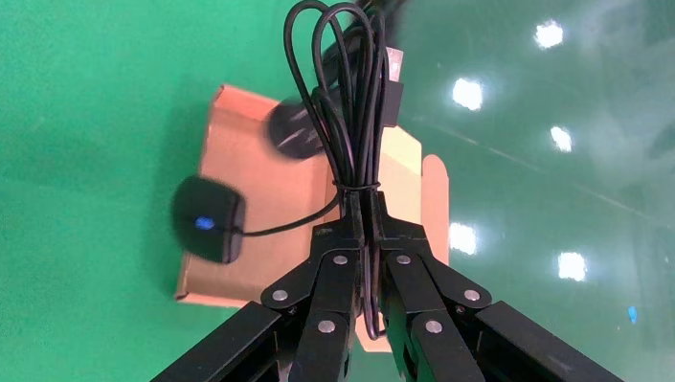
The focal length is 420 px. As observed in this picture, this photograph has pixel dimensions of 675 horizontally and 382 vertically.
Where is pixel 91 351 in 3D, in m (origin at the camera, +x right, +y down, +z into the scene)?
(-0.233, 0.153, 0.390)

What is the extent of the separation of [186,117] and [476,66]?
22.67 inches

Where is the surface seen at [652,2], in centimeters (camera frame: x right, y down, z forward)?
(108.3, -64.9, 143.5)

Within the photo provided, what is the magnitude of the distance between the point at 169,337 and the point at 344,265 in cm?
38.2

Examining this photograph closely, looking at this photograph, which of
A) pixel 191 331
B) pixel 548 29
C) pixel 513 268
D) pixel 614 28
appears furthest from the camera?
pixel 614 28

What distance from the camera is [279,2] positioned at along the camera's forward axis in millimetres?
600

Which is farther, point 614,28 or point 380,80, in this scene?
point 614,28

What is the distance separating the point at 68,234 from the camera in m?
0.404

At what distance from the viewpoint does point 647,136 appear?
1.157m

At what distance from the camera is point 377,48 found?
14.7 centimetres

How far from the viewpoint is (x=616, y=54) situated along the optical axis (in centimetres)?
118.0

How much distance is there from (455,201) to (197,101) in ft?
1.409

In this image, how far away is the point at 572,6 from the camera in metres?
1.103

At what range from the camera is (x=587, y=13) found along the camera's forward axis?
3.750 ft

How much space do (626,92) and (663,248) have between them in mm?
436

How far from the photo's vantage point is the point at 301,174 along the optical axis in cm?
55.3

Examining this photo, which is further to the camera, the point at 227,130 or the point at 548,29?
the point at 548,29

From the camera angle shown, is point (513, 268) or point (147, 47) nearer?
point (147, 47)

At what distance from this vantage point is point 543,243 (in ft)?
2.607

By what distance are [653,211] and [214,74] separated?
1133mm

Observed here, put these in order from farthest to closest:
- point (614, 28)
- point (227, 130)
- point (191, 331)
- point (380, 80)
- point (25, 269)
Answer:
point (614, 28) → point (227, 130) → point (191, 331) → point (25, 269) → point (380, 80)

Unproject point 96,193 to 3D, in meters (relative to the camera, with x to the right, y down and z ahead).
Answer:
(-0.246, 0.003, 0.424)

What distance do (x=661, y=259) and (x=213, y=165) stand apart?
1.121m
